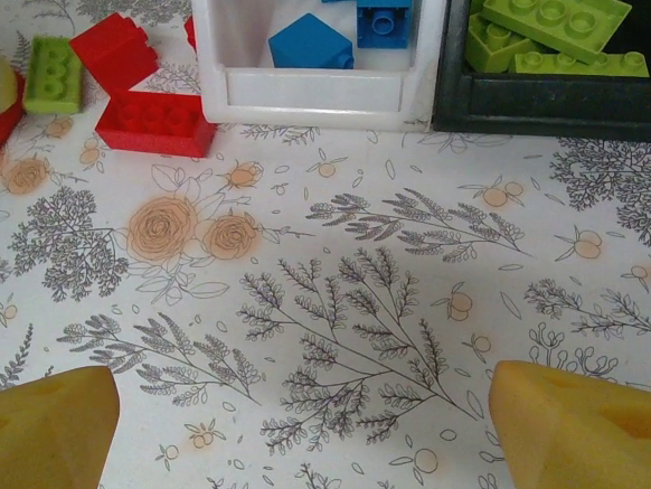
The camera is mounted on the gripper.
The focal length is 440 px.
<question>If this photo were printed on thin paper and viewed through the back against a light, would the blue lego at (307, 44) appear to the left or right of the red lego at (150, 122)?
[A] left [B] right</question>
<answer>A</answer>
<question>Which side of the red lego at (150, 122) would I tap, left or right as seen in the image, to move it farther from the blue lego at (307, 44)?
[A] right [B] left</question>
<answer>A</answer>
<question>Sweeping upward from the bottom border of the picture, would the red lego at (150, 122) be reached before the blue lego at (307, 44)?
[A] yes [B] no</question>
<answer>A</answer>
